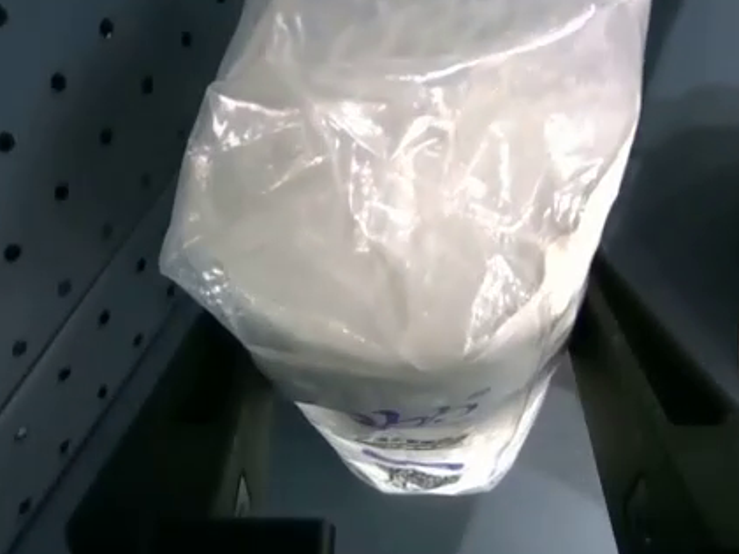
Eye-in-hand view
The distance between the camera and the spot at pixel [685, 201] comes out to 0.245 m.
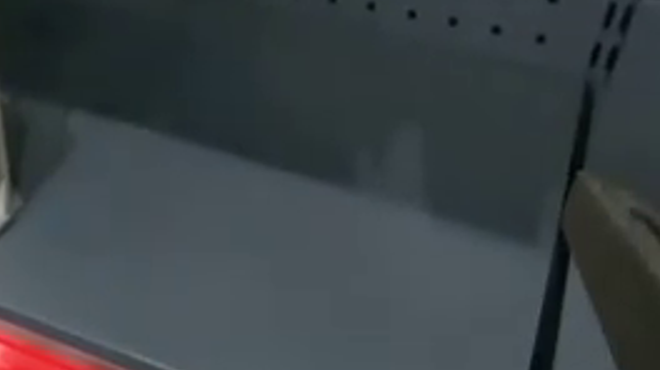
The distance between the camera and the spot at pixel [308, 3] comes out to 0.532 m.
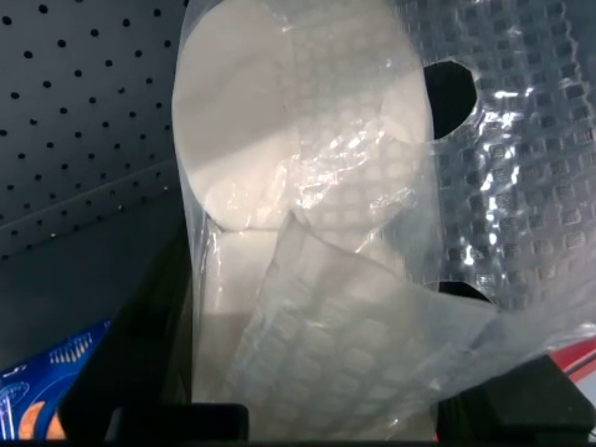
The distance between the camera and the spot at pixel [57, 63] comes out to 0.294 m.
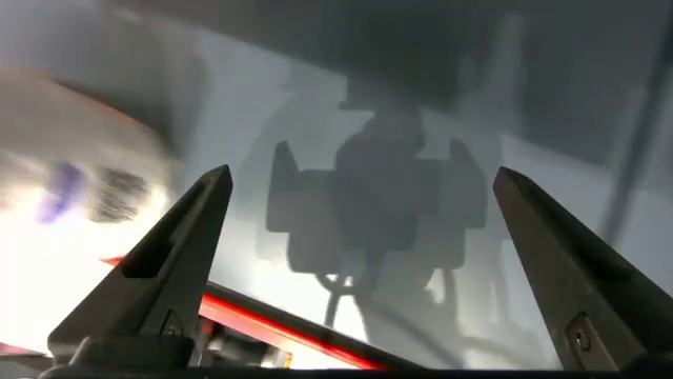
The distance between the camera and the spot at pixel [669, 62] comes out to 0.189 m.
